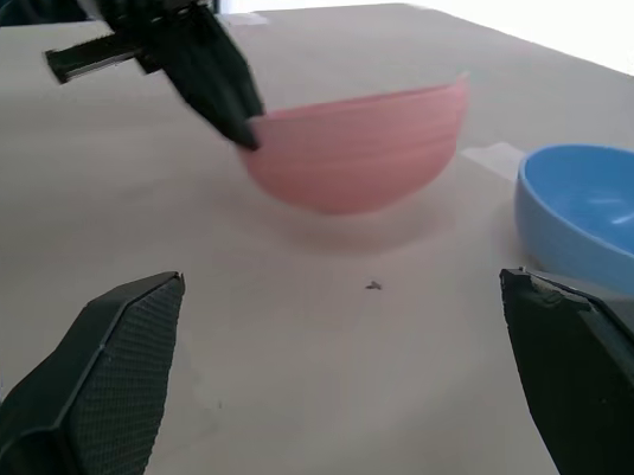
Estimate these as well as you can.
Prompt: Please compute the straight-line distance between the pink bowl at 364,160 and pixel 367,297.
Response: 75 mm.

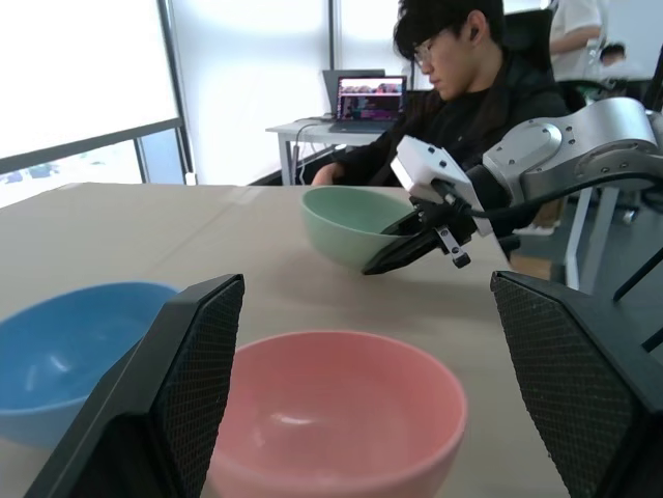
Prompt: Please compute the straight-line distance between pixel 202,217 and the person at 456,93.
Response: 644 mm.

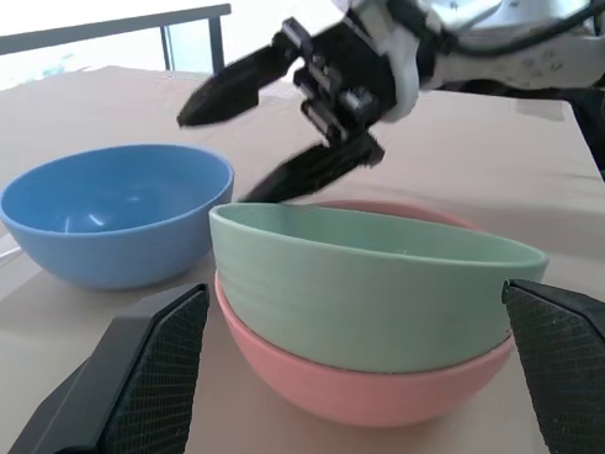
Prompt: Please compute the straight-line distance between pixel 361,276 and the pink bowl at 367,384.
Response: 42 mm.

